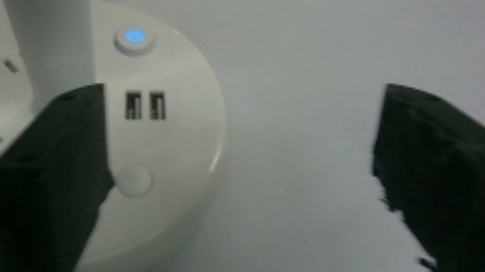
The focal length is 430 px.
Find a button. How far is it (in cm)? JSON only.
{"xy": [134, 179], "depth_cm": 14.0}
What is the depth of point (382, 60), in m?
0.231
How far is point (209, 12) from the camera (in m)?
0.235
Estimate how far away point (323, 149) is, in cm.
19.2
